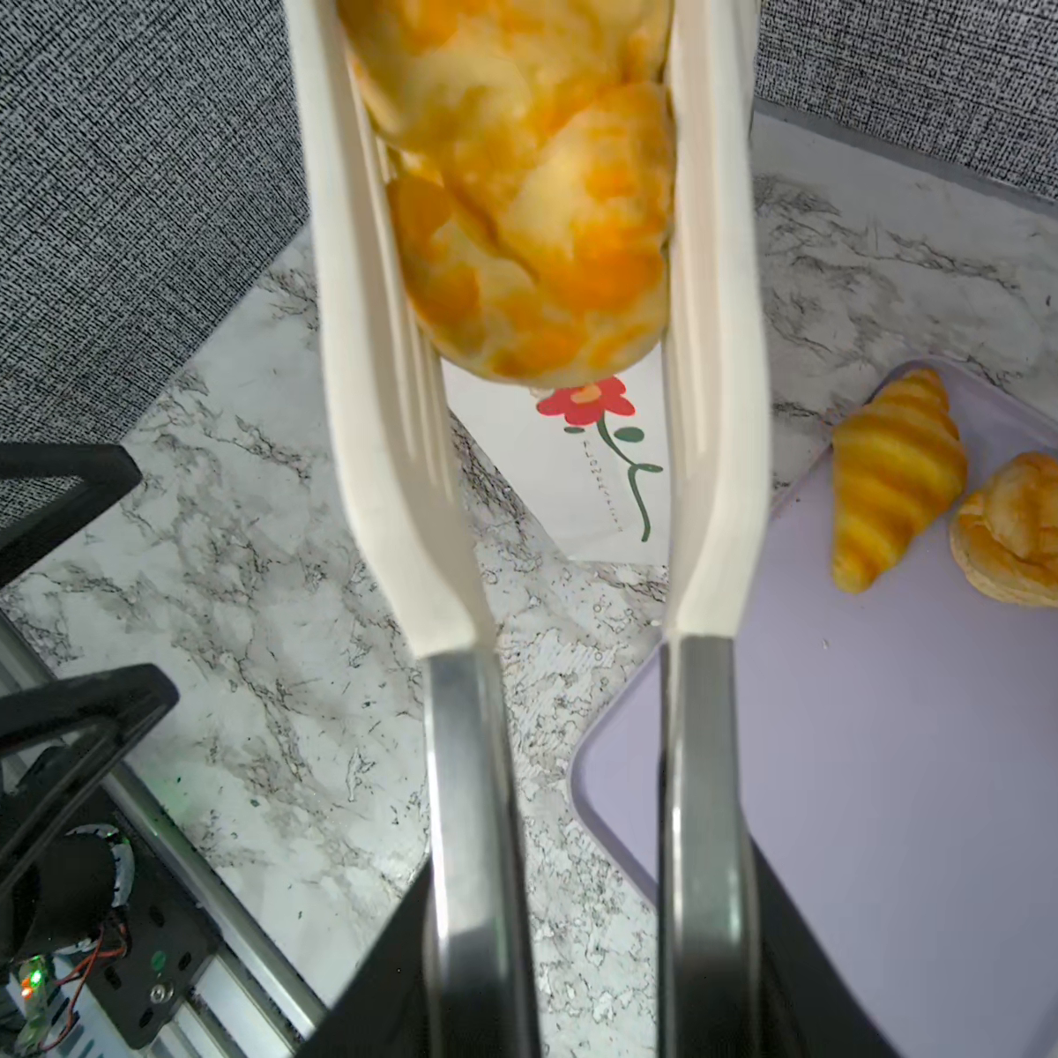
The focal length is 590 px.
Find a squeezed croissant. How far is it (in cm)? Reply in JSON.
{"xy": [1041, 541], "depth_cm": 33.9}
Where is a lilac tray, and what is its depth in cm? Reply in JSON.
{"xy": [971, 861], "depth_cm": 32.9}
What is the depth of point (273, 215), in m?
0.622
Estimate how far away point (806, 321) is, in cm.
45.6
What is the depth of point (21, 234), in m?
0.467
